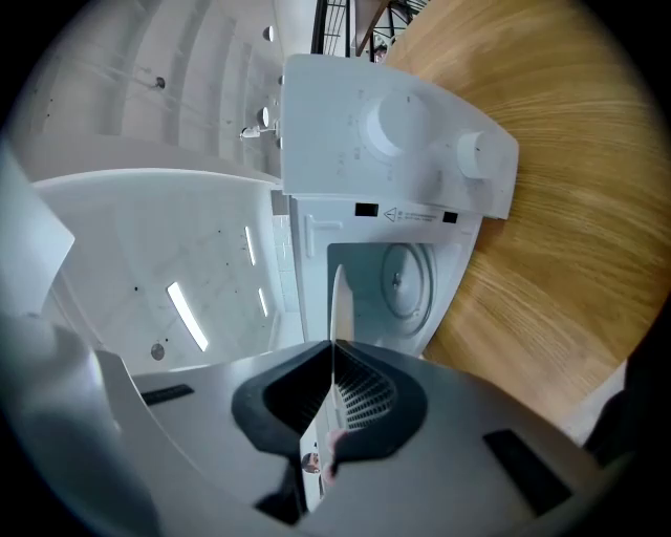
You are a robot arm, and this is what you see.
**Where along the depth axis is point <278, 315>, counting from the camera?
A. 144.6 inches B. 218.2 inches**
B

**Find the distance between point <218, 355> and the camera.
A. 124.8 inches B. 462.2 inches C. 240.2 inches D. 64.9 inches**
A

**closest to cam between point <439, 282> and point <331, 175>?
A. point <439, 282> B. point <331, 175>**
B

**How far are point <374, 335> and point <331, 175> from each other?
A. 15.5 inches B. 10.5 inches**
A

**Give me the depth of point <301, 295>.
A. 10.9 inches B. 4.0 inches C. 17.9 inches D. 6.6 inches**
D

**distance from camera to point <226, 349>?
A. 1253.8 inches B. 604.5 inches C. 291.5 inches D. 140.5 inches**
D

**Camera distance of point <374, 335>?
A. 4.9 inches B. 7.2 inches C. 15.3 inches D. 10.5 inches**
C

